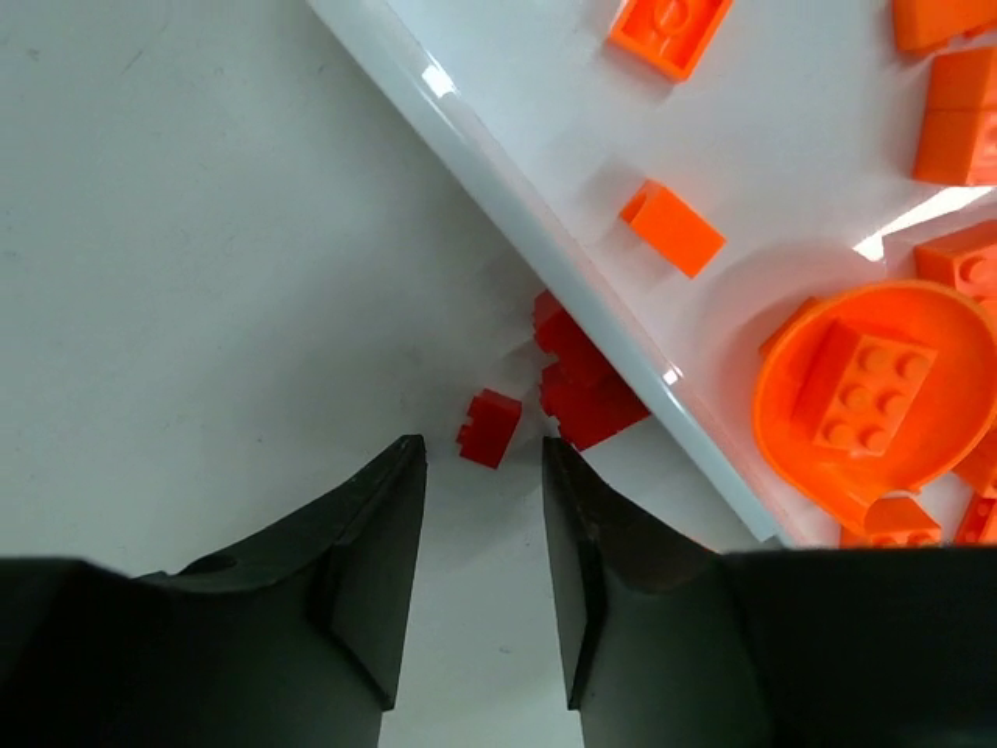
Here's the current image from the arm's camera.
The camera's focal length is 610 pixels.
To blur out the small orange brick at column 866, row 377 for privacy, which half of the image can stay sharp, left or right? left
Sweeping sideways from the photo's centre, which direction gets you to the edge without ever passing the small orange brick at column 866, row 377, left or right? left
